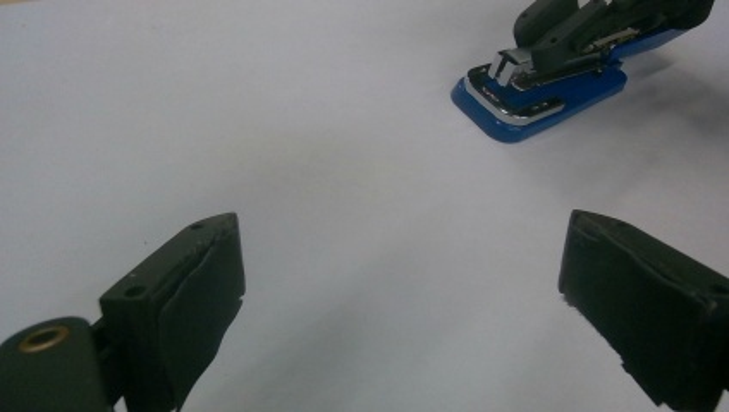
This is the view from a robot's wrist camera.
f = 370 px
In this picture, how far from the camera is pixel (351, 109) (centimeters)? approx. 23.1 centimeters
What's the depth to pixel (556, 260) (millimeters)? approx. 181 millimeters
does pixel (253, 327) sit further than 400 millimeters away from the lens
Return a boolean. false
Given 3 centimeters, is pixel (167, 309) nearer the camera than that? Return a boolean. false
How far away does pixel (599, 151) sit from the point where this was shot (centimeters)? approx. 23.2 centimeters
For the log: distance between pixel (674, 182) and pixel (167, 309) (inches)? approx. 10.8 inches
